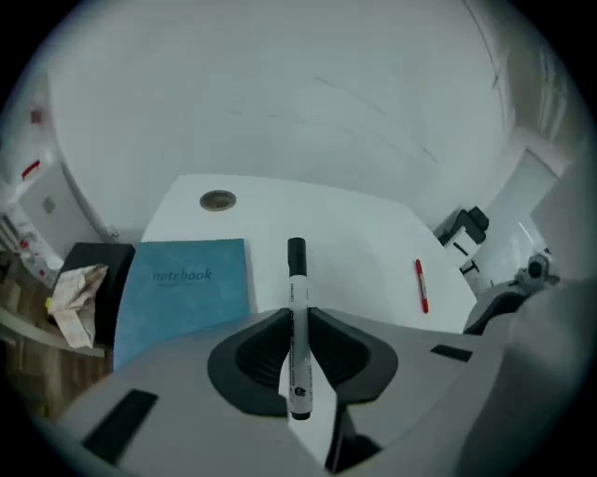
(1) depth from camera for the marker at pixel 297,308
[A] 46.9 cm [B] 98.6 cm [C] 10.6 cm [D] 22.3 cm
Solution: C
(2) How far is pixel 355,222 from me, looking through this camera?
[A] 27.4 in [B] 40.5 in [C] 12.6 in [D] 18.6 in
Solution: C
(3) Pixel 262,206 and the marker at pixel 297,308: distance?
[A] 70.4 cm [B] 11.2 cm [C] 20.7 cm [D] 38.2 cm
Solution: C
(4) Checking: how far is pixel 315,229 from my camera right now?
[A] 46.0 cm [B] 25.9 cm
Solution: B
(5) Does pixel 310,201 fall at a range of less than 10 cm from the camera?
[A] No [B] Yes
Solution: A
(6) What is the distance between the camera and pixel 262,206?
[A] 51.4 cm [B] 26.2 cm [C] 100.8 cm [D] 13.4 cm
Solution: B
